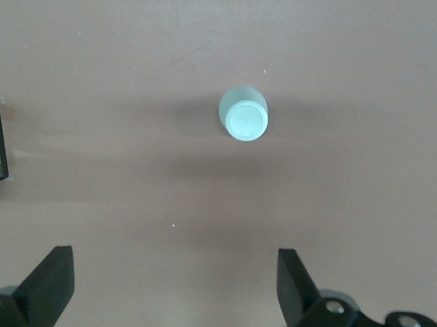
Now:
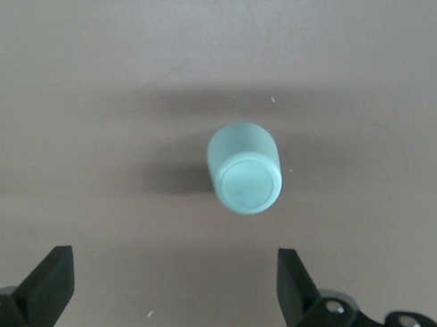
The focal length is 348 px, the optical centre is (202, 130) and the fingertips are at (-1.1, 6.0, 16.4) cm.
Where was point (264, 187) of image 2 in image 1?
[256, 123]
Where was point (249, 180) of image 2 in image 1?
[247, 118]
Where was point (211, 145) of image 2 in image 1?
[222, 100]
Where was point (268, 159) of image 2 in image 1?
[259, 105]
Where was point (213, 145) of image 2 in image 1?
[224, 99]
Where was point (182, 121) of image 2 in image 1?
[202, 83]
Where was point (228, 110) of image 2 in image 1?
[234, 77]
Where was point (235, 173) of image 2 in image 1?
[238, 113]
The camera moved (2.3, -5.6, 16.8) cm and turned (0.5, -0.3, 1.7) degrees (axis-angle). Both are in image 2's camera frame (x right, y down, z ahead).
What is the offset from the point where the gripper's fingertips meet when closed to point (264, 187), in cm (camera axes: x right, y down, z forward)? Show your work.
In image 1: (256, 123)
Lens distortion: small
Corrected for the turn = (256, 123) rotated by (-0.5, 0.3, -1.7) degrees = (258, 124)
Parallax in y = 124 - 187 = -63 px
Pixels from centre = 124 - 130 = -6 px
Depth = (focal length × move down - pixels from centre × move ahead) / parallax = (348 × (-5.6) - (-6) × 16.8) / (-63) = (-1948.8 - (-100.8)) / (-63) = -1848 / (-63) = 29.3 cm
Right of the camera = (x - centre x) × depth / focal length = (264 - 202) × 29.3 / 348 = 5.2 cm
Down from the camera = (y - centre y) × depth / focal length = (187 - 130) × 29.3 / 348 = 4.8 cm
Offset = (right, down, depth) - fingertips = (5.2, 4.8, 29.3) - (-1.1, 6.0, 16.4) = (6.3, -1.2, 12.9) cm
Between the fingers? no
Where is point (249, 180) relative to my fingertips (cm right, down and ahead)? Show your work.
In image 1: (247, 118)
Lens distortion: small
Corrected for the turn = (247, 118) rotated by (-0.5, 0.3, -1.7) degrees = (249, 120)
Parallax in y = 120 - 180 = -60 px
Pixels from centre = 120 - 130 = -10 px
Depth = (focal length × move down - pixels from centre × move ahead) / parallax = (348 × (-5.6) - (-10) × 16.8) / (-60) = (-1948.8 - (-168)) / (-60) = -1780.8 / (-60) = 29.7 cm
Right of the camera = (x - centre x) × depth / focal length = (249 - 202) × 29.7 / 348 = 4.0 cm
Down from the camera = (y - centre y) × depth / focal length = (180 - 130) × 29.7 / 348 = 4.3 cm
Offset = (right, down, depth) - fingertips = (4.0, 4.3, 29.7) - (-1.1, 6.0, 16.4) = (5.1, -1.7, 13.3) cm
Between the fingers? no
